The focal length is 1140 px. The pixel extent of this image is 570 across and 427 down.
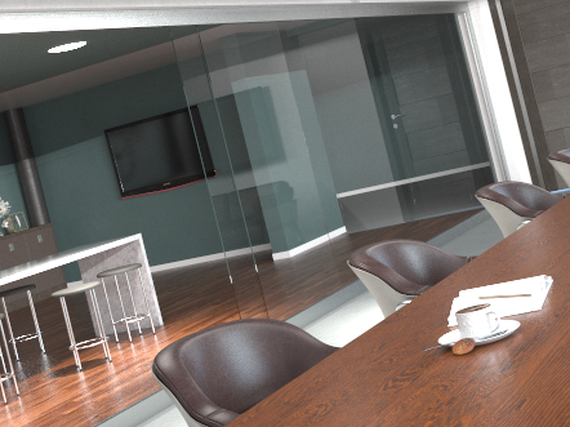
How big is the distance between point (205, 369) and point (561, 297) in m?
0.78

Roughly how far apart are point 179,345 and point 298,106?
5.06 metres

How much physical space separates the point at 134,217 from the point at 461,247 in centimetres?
538

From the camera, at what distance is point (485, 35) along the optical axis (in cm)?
1087

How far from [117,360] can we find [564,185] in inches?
206

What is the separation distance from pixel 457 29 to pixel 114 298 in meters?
4.10

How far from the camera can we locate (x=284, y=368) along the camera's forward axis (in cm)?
256

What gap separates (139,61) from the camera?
1143cm

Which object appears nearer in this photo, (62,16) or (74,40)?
(62,16)

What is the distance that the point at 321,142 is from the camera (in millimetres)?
7606

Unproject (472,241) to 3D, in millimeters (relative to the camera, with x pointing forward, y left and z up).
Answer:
(8879, -1455, -218)

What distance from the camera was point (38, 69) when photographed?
8184 millimetres

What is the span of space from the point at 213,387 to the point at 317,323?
449cm

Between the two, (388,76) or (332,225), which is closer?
(332,225)

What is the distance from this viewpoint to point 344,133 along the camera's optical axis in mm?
7946

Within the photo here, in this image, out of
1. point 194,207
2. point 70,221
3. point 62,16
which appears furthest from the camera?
point 70,221

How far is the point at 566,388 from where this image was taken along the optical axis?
1576mm

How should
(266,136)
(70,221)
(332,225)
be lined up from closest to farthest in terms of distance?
(266,136), (332,225), (70,221)

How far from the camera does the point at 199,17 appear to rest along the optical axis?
6.50m

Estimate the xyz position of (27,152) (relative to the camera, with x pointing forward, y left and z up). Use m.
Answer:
(13.51, 3.03, 0.72)

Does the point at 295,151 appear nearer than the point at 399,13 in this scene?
Yes

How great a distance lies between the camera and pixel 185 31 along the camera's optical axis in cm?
639

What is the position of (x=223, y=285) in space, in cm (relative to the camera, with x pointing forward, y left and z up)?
(1009, 54, -63)
